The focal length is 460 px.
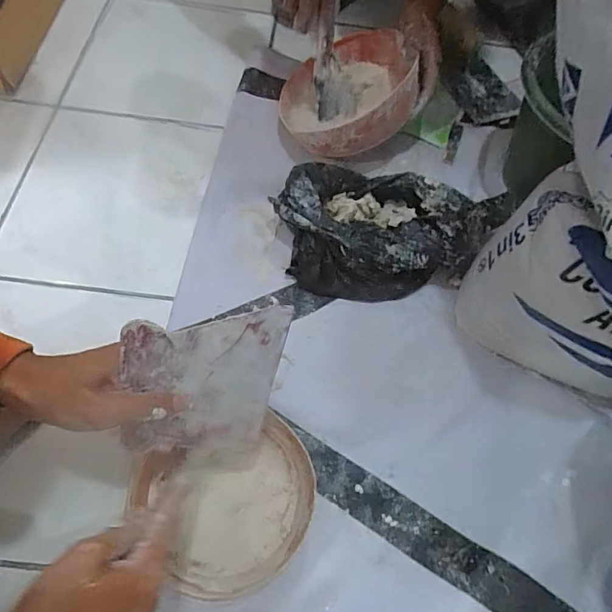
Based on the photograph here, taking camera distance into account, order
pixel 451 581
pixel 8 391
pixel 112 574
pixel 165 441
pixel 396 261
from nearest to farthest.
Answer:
pixel 112 574, pixel 8 391, pixel 165 441, pixel 451 581, pixel 396 261

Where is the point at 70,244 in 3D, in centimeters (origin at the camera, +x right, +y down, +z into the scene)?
(-31.3, -8.2, 61.1)

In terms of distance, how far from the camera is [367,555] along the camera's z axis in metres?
0.46

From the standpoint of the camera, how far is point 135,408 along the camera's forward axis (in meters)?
0.34

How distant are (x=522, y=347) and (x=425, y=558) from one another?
252 millimetres

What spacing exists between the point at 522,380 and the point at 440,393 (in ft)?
0.32

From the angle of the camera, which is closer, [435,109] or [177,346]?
[177,346]

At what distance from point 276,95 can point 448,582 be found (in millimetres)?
699

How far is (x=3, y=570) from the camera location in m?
0.45

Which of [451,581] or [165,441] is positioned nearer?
[165,441]

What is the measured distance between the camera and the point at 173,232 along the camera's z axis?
636mm

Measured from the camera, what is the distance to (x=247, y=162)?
69.7 centimetres

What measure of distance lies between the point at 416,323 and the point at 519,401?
14.6 centimetres

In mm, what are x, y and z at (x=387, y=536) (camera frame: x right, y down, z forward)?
(83, 234, 467)

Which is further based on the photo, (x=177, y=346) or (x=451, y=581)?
(x=451, y=581)

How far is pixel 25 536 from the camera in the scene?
1.514ft

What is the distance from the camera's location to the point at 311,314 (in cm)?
58.0

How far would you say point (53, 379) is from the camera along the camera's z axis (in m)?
0.34

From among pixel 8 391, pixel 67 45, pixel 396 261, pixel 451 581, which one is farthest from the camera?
pixel 67 45

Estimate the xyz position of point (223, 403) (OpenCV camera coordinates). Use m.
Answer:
(-0.070, 0.083, 0.389)

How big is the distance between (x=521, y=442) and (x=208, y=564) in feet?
1.16

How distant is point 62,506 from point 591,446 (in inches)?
22.40

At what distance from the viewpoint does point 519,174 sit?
0.68 m
